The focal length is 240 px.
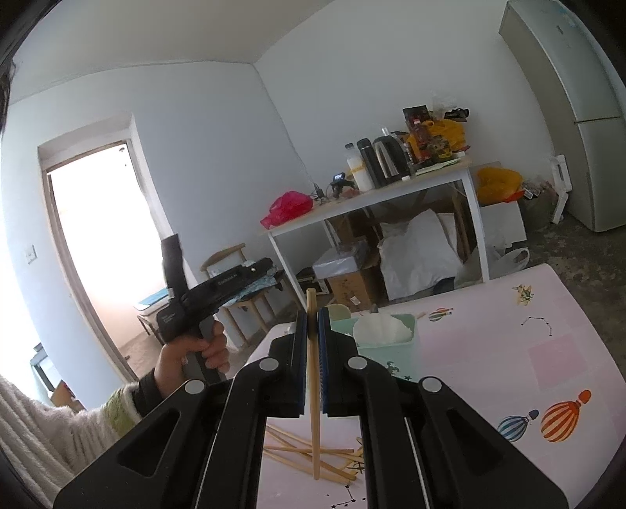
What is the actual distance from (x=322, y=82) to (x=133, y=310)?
3.925 m

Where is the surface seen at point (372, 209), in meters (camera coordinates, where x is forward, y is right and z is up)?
(2.082, 0.560, 0.443)

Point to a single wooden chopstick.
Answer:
(313, 392)

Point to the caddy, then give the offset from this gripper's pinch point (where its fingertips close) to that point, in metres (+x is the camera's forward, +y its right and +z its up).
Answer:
(387, 349), offset (0.112, 0.084, -0.062)

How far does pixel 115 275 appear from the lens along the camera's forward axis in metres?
2.694

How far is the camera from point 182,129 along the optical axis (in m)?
1.567

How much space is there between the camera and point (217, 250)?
1.686 metres

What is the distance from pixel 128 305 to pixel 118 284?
354 mm

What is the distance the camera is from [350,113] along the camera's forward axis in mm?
1977

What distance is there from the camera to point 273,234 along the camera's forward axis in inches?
54.55

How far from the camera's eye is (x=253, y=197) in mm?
2009

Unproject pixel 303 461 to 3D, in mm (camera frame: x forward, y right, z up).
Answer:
(251, -9, -287)

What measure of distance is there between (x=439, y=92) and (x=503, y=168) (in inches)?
31.89

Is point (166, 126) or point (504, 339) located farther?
point (166, 126)

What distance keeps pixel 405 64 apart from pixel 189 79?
6.533 ft

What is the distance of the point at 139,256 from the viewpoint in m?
2.975

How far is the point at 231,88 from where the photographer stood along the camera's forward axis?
1.982m

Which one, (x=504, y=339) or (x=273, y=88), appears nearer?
(x=504, y=339)

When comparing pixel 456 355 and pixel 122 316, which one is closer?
pixel 456 355
